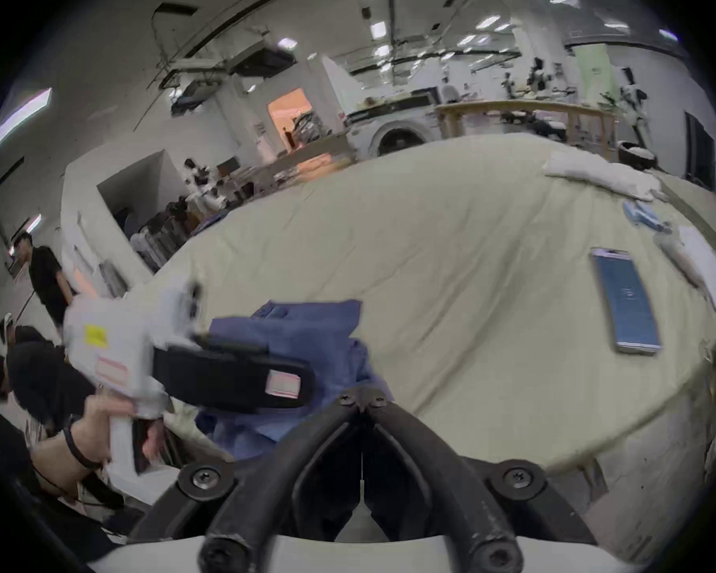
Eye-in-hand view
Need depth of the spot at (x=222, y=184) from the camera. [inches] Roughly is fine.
187 inches
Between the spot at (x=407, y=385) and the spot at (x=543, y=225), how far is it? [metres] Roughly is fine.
0.31 metres
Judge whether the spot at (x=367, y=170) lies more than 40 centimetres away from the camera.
yes
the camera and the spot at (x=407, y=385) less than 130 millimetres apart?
no
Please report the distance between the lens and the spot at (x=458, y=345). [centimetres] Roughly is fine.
20 centimetres
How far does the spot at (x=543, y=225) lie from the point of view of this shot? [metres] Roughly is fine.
0.26 metres
